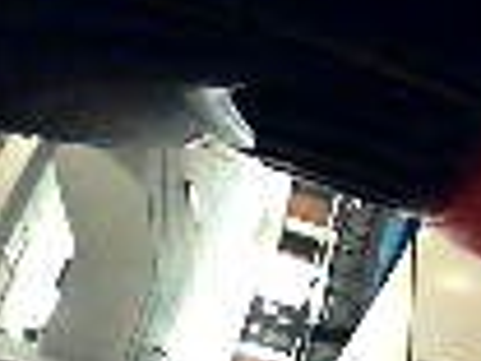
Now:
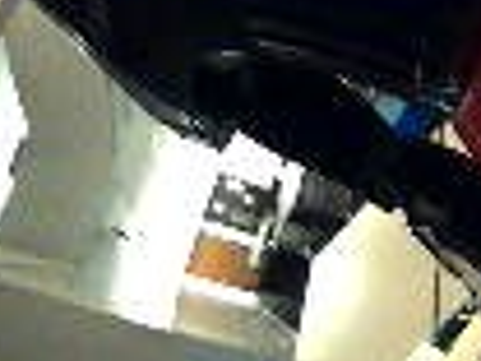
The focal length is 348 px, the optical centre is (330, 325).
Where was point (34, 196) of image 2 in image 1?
[77, 310]
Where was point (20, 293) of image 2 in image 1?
out of view
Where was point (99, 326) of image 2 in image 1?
out of view
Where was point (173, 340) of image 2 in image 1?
out of view
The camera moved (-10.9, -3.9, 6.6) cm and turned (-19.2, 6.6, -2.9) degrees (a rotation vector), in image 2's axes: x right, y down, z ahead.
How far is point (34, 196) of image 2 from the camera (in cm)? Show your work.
Match in image 1: (77, 310)
Lens distortion: too large to triangulate
Depth: about 271.1 cm
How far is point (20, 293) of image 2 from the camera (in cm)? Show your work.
Match in image 1: out of view, so can't triangulate
Depth: about 165.0 cm
